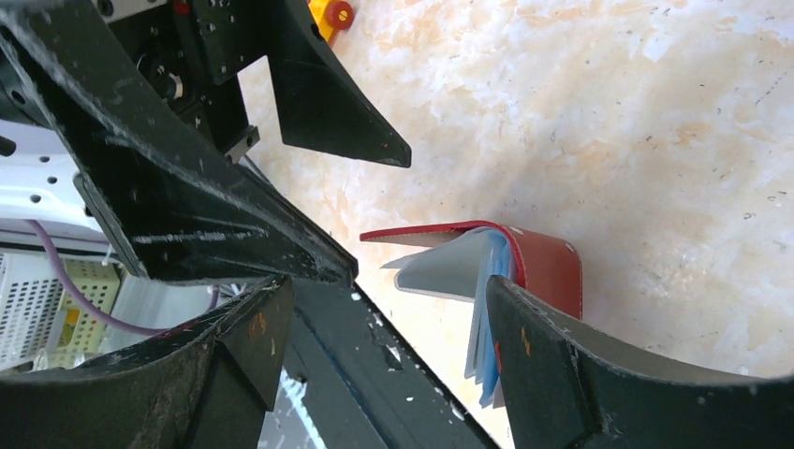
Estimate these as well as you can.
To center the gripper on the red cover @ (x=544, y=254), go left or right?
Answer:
Compared with the jaws, the red cover @ (x=544, y=254) is off to the right.
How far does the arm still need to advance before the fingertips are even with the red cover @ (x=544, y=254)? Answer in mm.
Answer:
Only counting the approach direction, the red cover @ (x=544, y=254) is forward of the fingertip plane by 25 millimeters.
